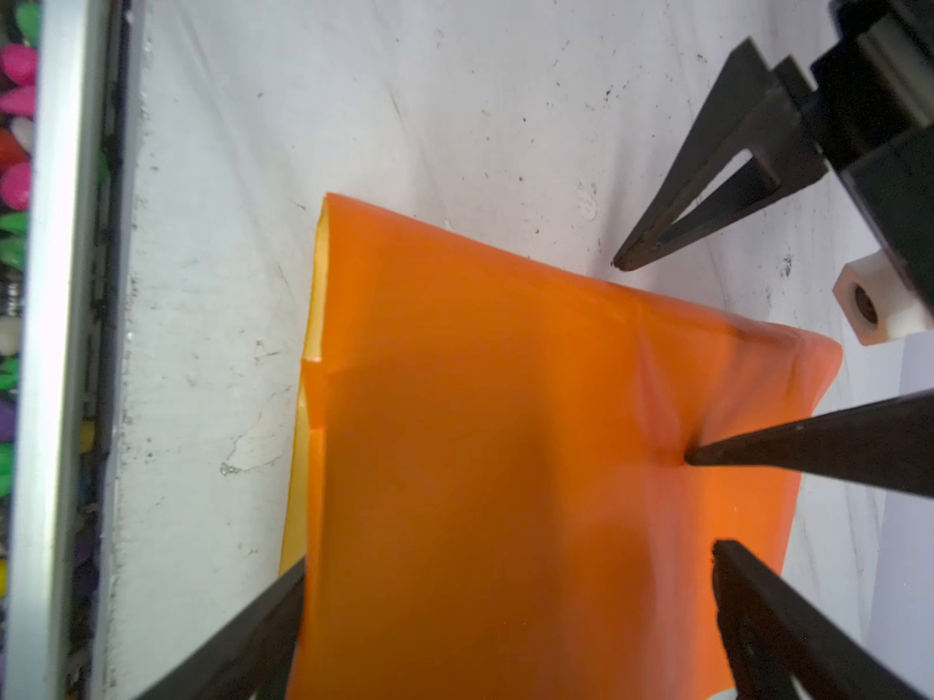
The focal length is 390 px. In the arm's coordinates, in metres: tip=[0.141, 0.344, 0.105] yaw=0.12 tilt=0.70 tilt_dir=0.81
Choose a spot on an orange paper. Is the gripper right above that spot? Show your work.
Orange paper: pixel (560, 489)
Where the gripper would land: (412, 461)
Offset right in the image: about 0.025 m
Offset up in the image: about 0.007 m, ignoring height (the point only appears below the landing spot because of the viewpoint)
Image right, in the arm's axes = (cos(yaw), sin(yaw)) = (cos(0.12), sin(0.12)) = (0.993, 0.120)
Image up, in the arm's axes = (-sin(yaw), cos(yaw)) = (-0.120, 0.993)
Move = offset right * image right + offset up * image up = 0.025 * (0.993, 0.120) + 0.007 * (-0.120, 0.993) = (0.024, 0.010) m
Goal = tip + move = (0.141, 0.344) + (0.024, 0.010) = (0.165, 0.354) m
Distance to move = sqrt(0.024^2 + 0.010^2) = 0.026 m
Lined up (within 0.02 m)? 0.026 >= 0.02, so no
